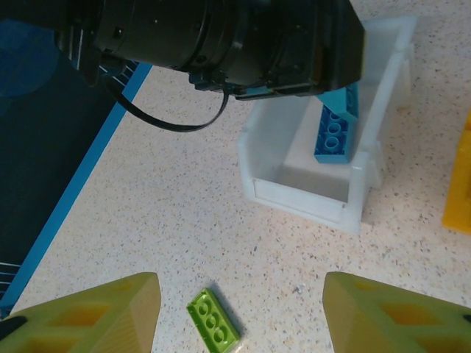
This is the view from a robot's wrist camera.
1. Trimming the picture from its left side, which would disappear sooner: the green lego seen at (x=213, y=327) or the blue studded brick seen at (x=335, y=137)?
the green lego
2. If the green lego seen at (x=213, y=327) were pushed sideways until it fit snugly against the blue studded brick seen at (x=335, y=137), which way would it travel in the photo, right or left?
right
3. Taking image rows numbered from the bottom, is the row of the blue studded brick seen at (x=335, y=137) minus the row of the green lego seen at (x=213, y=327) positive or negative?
positive
